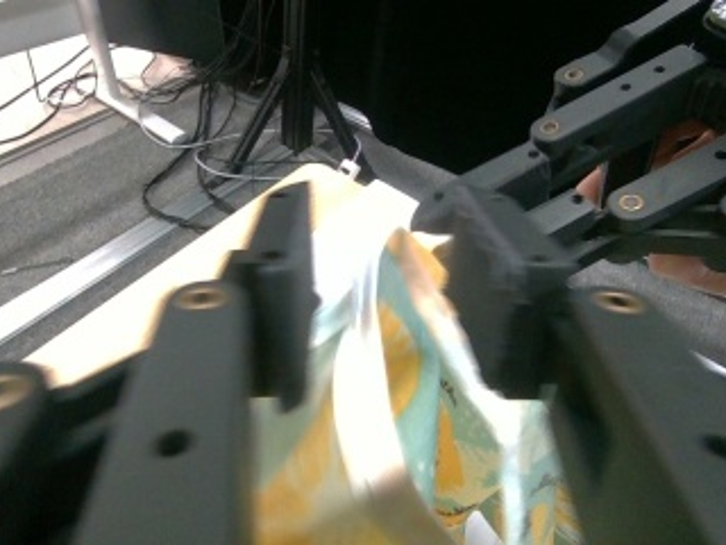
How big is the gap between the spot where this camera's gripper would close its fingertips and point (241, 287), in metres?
0.034

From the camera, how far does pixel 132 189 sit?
148.4cm

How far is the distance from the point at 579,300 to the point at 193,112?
1951 millimetres

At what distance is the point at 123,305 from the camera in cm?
47.2

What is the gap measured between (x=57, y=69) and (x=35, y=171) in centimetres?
61.3

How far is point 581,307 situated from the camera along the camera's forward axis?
0.078 m

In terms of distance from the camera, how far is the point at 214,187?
1.551 meters

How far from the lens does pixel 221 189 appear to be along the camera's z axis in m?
1.553

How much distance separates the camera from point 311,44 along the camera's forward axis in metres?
1.493

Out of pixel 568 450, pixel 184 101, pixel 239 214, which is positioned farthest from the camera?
pixel 184 101

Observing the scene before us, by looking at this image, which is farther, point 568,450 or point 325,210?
point 325,210

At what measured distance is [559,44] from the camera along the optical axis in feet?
4.037

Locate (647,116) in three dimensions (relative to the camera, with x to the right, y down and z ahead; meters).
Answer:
(0.086, -0.047, 0.150)

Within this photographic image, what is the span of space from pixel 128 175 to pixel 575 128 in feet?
5.286

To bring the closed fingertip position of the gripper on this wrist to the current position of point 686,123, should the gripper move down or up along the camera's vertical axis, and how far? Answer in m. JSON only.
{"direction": "up", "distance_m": 0.041}

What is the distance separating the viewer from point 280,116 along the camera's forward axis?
5.740 ft

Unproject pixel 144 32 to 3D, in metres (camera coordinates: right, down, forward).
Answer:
(-0.786, -0.858, 1.731)

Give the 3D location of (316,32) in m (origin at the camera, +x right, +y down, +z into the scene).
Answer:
(-0.142, -0.722, 1.476)

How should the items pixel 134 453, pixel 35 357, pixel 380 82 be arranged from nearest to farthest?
pixel 134 453 < pixel 35 357 < pixel 380 82

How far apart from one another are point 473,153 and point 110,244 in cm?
109.2

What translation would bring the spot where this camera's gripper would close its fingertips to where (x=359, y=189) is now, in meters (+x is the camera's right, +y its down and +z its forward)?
(-0.007, -0.103, 0.533)

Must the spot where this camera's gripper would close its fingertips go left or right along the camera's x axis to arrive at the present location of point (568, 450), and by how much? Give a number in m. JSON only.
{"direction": "right", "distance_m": 0.030}

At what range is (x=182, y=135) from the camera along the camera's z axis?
1.681 m

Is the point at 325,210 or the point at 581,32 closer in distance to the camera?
the point at 325,210

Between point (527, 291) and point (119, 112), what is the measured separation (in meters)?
1.978

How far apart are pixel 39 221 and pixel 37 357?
3.683 ft
